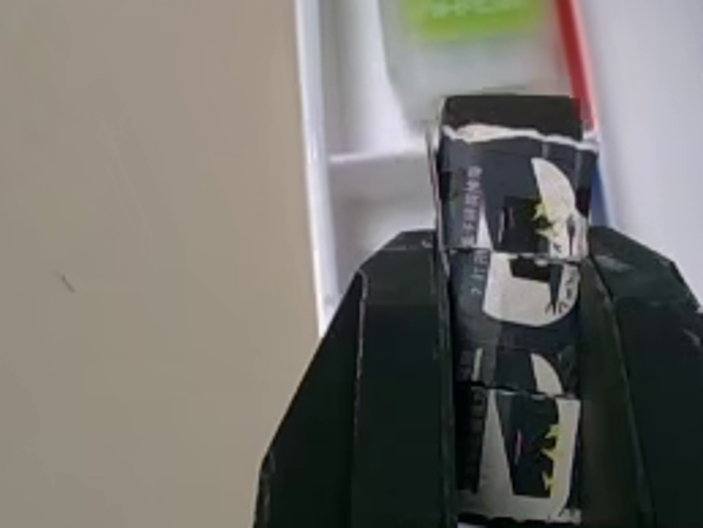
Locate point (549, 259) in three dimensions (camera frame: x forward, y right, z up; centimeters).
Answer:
(10.8, 2.0, 0.0)

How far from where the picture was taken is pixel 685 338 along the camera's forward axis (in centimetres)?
9.5

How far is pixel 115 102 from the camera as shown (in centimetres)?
16.6

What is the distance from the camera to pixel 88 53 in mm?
168

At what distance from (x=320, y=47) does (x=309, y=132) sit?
0.016 m

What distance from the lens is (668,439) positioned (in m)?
0.085

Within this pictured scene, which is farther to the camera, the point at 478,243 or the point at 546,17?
the point at 546,17

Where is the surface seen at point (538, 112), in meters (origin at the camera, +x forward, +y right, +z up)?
(0.117, 0.021, 0.017)

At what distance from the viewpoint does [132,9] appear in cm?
16.9

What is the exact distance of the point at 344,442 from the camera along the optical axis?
90 millimetres

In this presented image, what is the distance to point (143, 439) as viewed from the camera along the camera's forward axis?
5.98 inches

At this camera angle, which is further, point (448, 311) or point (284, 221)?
point (284, 221)

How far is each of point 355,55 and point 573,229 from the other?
0.207 ft

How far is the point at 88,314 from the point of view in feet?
0.516

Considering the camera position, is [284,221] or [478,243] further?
[284,221]

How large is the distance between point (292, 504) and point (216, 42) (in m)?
0.099

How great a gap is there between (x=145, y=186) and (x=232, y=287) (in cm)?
2.1

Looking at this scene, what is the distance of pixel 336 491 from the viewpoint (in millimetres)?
86

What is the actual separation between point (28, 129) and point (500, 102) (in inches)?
3.14

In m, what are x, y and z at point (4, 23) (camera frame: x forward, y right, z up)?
(0.170, -0.054, 0.038)

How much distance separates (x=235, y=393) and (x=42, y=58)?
0.201ft
